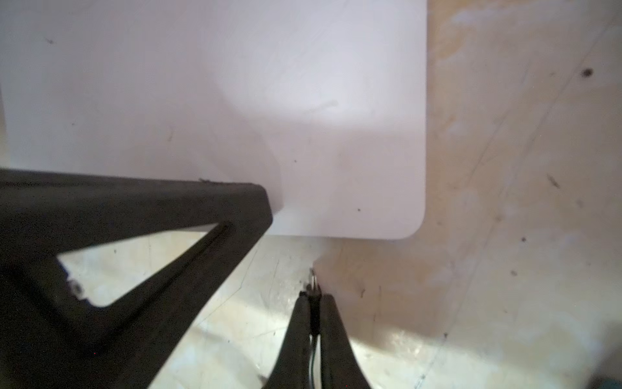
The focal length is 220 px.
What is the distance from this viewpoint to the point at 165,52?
0.296 ft

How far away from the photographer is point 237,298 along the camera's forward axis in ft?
0.369

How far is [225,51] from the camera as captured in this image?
84mm

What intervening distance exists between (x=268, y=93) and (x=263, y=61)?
11mm

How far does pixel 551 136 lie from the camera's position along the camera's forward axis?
7.6cm

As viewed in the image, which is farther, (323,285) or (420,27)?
(323,285)

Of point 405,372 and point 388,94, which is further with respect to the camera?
point 405,372

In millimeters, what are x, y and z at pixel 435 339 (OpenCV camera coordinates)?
(52, 59, 92)

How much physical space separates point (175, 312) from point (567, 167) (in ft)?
0.439

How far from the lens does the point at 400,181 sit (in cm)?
7.6

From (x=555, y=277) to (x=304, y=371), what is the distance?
9.5cm

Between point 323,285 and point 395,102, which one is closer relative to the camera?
point 395,102

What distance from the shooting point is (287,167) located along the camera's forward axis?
0.277 ft

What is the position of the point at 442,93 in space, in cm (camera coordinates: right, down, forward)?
(4.9, -3.4, 8.2)

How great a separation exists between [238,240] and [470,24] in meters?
0.109

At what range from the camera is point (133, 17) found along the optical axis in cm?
9.2

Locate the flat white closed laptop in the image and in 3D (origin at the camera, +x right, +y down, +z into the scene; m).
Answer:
(236, 100), at (-0.030, -0.033, 0.085)

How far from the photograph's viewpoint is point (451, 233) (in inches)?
3.40
